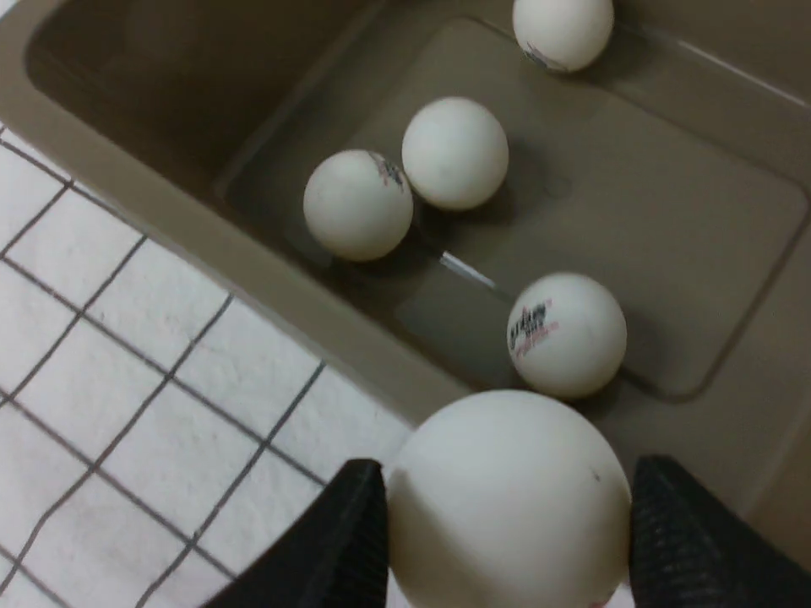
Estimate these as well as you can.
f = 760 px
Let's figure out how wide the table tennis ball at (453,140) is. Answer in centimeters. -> 3.9
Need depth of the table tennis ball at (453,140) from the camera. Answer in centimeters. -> 27.4
